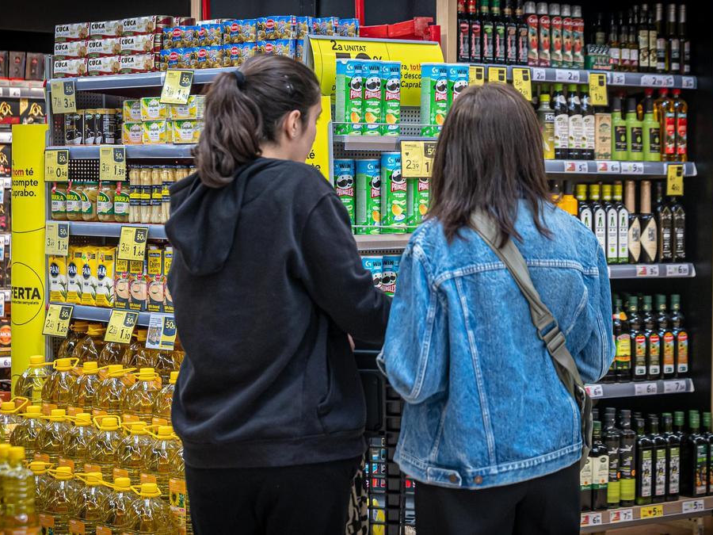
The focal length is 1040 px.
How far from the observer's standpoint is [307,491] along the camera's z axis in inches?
88.1

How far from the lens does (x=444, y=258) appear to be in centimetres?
219

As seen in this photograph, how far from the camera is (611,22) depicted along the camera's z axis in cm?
545

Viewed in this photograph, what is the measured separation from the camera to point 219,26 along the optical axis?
4.46 meters

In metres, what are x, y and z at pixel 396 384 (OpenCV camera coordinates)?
(0.08, 0.25, 2.21)

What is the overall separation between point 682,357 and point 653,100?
1.36 m

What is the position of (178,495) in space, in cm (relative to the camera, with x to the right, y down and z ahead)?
(-62, 80, 365)

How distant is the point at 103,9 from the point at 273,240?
8.11 metres

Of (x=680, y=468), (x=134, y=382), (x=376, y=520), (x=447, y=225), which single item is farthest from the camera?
(x=680, y=468)

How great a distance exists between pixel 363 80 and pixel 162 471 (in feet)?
5.31

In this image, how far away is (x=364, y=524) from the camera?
252 cm

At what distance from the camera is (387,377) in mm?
2386

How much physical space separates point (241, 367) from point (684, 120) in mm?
3851

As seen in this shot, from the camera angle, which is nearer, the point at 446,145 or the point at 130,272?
the point at 446,145

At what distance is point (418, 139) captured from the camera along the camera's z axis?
408 centimetres

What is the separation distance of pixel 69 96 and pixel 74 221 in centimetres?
56

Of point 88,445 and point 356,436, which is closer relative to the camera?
point 356,436

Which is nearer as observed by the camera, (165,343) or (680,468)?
(165,343)

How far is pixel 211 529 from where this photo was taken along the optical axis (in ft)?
7.53

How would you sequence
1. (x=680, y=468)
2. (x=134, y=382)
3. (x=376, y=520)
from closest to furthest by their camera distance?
(x=376, y=520) < (x=134, y=382) < (x=680, y=468)

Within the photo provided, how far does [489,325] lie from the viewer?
2.18 meters

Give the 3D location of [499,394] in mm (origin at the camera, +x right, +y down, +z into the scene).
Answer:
(301, 266, 2192)

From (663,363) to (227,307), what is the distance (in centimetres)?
369
